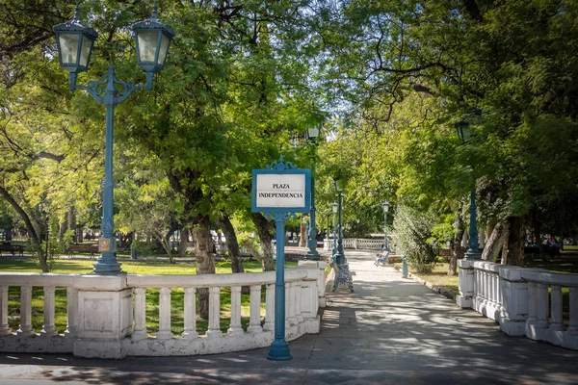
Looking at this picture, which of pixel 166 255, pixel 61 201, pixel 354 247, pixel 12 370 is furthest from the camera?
pixel 354 247

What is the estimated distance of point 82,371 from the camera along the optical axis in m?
7.16

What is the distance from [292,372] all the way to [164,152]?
5389 millimetres

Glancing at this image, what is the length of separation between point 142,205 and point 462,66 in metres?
26.3

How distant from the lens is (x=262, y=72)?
11.3 m

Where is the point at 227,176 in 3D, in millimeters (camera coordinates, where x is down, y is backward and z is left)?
(-344, -12164, 1322)

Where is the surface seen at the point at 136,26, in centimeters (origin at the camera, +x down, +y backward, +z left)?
(-238, -807, 219)

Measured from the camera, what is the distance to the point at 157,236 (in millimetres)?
38250

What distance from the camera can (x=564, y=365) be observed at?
777cm

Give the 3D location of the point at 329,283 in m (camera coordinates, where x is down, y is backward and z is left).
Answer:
(3.60, -22.23, -1.62)

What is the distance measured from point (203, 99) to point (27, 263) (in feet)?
85.1

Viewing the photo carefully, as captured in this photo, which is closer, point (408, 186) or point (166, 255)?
point (408, 186)

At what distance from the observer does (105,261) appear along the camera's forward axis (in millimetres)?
8039

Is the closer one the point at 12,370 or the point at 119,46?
the point at 12,370

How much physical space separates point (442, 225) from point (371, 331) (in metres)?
14.5

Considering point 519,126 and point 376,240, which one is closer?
point 519,126

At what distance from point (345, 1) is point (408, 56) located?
3.40 metres

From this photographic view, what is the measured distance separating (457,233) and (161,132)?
18.3 m

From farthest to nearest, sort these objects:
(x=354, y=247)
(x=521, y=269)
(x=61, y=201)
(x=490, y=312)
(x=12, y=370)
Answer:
(x=354, y=247)
(x=61, y=201)
(x=490, y=312)
(x=521, y=269)
(x=12, y=370)

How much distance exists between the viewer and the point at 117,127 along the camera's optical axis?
36.7 feet

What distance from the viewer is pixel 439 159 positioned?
15.8 meters

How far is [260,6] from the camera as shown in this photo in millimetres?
12969

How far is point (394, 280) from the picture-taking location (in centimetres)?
2484
